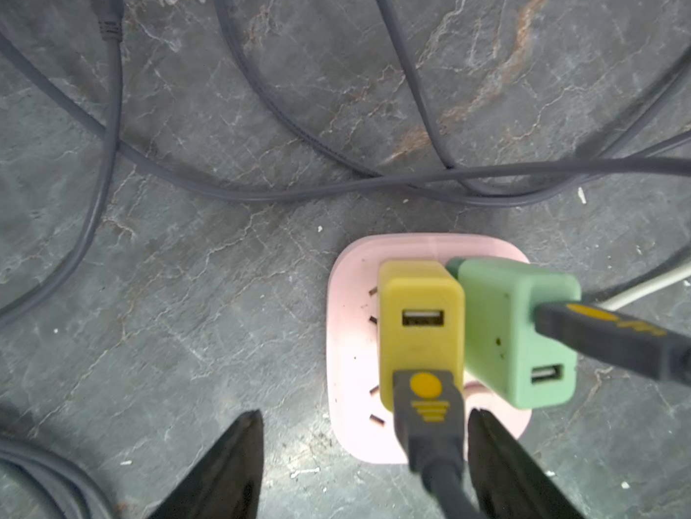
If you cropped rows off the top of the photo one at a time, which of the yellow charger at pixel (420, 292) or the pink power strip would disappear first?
the yellow charger
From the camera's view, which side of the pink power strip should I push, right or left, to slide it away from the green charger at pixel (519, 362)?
right
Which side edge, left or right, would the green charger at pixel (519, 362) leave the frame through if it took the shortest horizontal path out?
right
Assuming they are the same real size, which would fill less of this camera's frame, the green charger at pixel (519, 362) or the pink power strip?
the pink power strip
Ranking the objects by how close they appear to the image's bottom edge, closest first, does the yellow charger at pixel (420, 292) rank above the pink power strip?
no
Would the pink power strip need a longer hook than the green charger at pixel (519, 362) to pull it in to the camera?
yes
